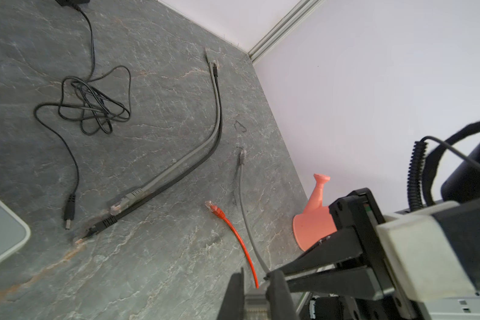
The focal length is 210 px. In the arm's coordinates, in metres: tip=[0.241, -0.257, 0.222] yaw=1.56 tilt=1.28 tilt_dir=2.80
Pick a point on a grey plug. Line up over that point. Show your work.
Grey plug: at (255, 307)
Spot straight below the gripper: (97, 317)
Offset right in the image ≈ -0.007 m, ignoring height (the point only appears right of the landing spot because of the viewpoint)
Offset up in the image ≈ -0.008 m, ignoring height (the point only appears above the landing spot because of the viewpoint)
Image right, in the arm's axes = (cos(yaw), sin(yaw)) = (cos(1.56), sin(1.56)) = (0.011, 1.000)
Image up, in the arm's axes = (-sin(yaw), cos(yaw)) = (-1.000, 0.011)
Move = offset right × image right + offset up × image up = -0.007 × (0.011, 1.000) + (-0.008) × (-1.000, 0.011) = (0.008, -0.007) m
New position = tip + move = (0.241, -0.257) + (0.008, -0.007) = (0.249, -0.264) m
Distance to move = √(0.008² + (-0.007)²) = 0.011 m
Already lined up (within 0.02 m)? 0.011 < 0.02, so yes
